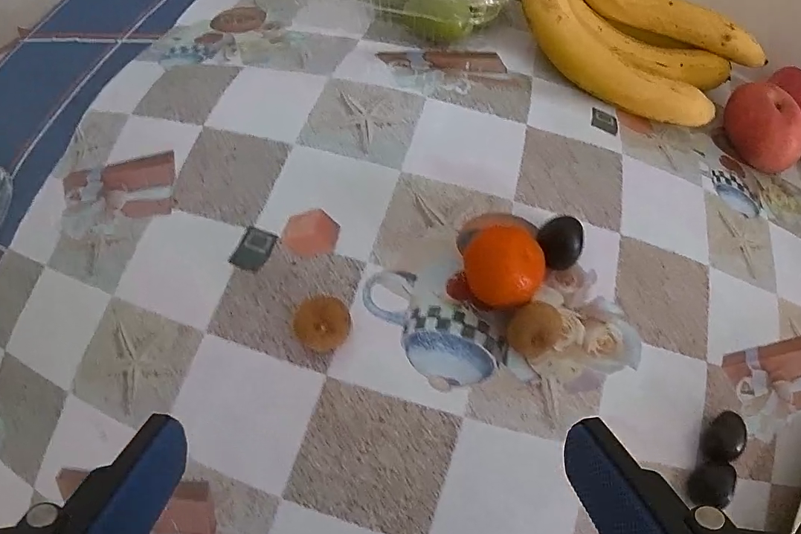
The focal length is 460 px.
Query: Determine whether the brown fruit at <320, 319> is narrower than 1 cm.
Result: no
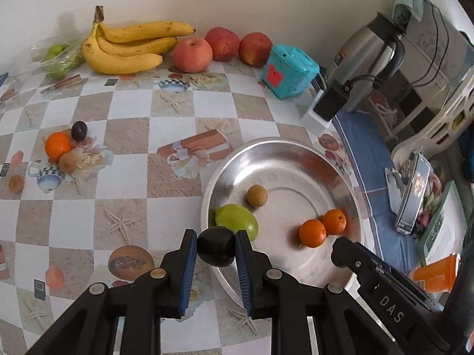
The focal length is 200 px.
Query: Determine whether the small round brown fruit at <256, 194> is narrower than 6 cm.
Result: yes
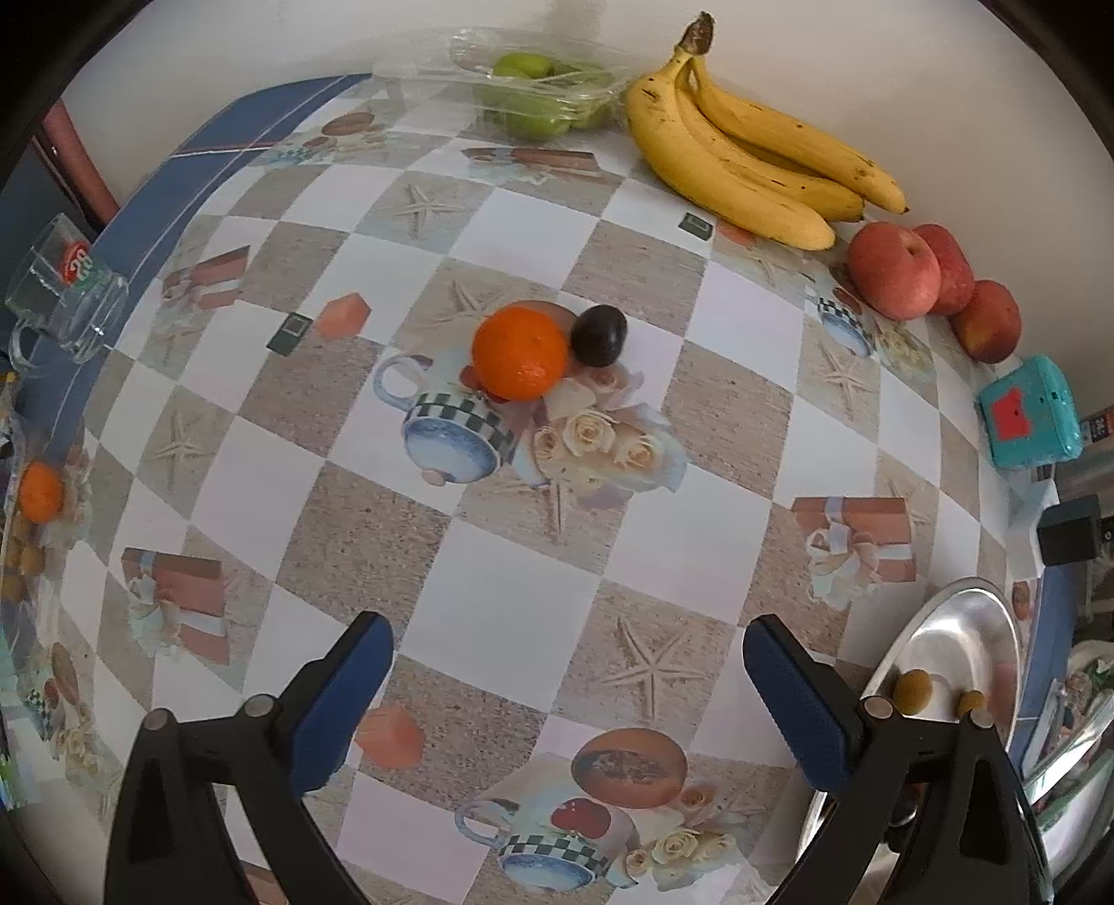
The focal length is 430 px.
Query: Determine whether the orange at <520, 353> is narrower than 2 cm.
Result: no
